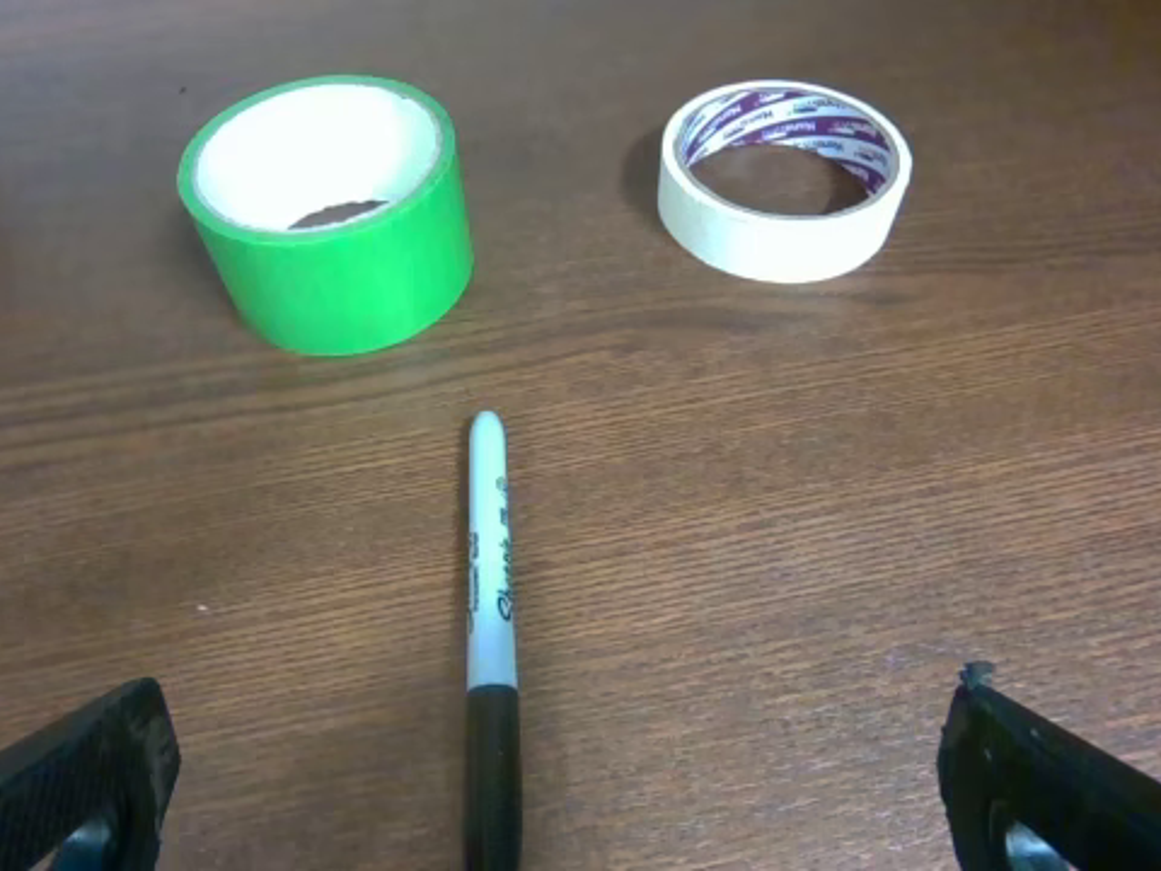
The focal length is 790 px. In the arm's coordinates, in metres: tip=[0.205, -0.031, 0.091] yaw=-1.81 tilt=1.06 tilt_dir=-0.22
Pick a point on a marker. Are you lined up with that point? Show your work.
Marker: pixel (489, 632)
Where the gripper would land if it went straight down: (573, 852)
Gap right in the picture ≈ -0.021 m
Gap up in the picture ≈ 0.047 m
Picture right, in the arm's axes = (cos(yaw), sin(yaw)) = (cos(-1.81), sin(-1.81)) = (-0.237, -0.972)
Picture up, in the arm's axes = (-sin(yaw), cos(yaw)) = (0.972, -0.237)
Move = gap right × picture right + gap up × picture up = -0.021 × (-0.237, -0.972) + 0.047 × (0.972, -0.237) = (0.051, 0.009) m
Target = tip + move = (0.205, -0.031) + (0.051, 0.009) = (0.256, -0.022) m
Distance to move = √(0.051² + 0.009²) = 0.052 m
Lined up (within 0.02 m)? 0.052 ≥ 0.02, so no
